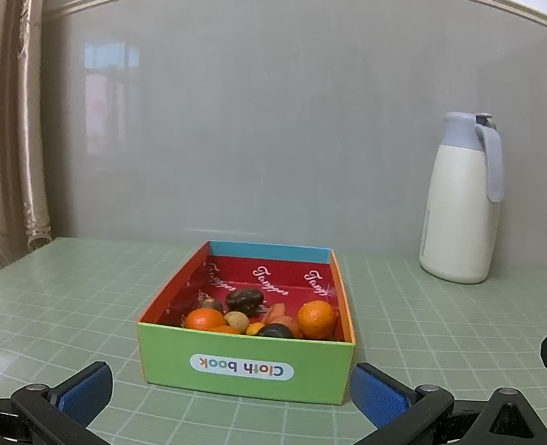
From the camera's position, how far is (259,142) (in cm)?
65.2

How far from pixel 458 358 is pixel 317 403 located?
0.172 meters

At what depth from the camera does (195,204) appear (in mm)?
689

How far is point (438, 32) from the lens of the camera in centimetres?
56.9

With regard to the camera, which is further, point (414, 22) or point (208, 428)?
point (414, 22)

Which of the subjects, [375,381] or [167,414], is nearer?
[375,381]

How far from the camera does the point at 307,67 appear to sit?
0.616m

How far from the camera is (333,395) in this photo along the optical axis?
9.90 inches

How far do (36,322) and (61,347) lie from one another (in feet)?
0.241

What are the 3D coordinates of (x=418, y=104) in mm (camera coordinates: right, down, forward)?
(266, -221, 603)

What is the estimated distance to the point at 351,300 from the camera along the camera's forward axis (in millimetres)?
455

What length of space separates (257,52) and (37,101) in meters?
0.463

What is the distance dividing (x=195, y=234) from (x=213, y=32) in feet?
1.316

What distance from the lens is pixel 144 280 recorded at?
478 mm

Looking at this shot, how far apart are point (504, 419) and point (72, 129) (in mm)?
830

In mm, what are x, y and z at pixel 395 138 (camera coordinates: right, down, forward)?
(221, -156, 621)

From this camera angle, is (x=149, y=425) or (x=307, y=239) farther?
(x=307, y=239)

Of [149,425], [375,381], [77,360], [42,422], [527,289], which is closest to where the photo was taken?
[42,422]

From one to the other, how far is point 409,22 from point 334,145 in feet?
0.956

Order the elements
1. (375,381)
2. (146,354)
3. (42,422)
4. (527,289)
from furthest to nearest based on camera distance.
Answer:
(527,289) → (146,354) → (375,381) → (42,422)

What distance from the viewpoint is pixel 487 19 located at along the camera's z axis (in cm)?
54.5

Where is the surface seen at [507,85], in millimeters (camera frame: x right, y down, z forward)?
(461, -283, 566)

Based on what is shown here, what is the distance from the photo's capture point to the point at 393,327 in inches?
15.30
